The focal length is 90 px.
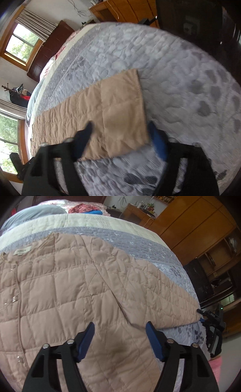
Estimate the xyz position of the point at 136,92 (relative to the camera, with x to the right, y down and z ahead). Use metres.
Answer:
(0.022, -0.009, 0.122)

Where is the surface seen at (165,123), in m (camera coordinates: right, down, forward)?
(0.052, 0.029, 0.096)

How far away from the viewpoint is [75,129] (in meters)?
0.155

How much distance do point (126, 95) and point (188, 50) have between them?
5.15 inches

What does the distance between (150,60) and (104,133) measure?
13.1cm

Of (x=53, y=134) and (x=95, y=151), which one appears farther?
(x=53, y=134)

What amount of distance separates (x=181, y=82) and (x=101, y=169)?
181 millimetres

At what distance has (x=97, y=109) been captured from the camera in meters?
0.148

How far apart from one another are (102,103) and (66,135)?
115 mm

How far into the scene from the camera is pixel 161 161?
9.1cm

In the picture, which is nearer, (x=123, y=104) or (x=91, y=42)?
(x=123, y=104)

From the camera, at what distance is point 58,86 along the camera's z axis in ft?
0.861

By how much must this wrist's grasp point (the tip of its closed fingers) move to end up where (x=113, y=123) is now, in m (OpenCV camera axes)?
(-0.011, -0.003, -0.005)

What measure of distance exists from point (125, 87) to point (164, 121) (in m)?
0.071

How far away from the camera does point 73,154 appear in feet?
0.202

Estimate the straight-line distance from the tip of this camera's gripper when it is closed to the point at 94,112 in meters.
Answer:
0.051

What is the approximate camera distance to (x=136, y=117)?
0.369 ft

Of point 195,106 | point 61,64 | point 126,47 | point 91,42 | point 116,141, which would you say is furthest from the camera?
point 61,64

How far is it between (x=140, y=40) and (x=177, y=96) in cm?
13.5

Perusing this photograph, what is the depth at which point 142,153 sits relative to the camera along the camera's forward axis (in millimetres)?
106

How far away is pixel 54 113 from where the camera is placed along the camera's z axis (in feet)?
0.705

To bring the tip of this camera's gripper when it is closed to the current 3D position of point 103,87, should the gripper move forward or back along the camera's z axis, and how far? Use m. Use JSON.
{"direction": "forward", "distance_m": 0.022}

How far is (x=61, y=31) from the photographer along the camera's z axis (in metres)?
1.463

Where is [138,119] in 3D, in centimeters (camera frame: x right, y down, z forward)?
(2.2, 2.6, 11.1)

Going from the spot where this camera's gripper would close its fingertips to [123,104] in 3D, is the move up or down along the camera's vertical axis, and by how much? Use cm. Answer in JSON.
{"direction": "up", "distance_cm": 2.8}

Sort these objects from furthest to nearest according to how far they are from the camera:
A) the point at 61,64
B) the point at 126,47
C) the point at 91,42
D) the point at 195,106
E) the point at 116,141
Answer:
the point at 61,64 > the point at 91,42 > the point at 126,47 > the point at 116,141 > the point at 195,106

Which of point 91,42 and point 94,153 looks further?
point 91,42
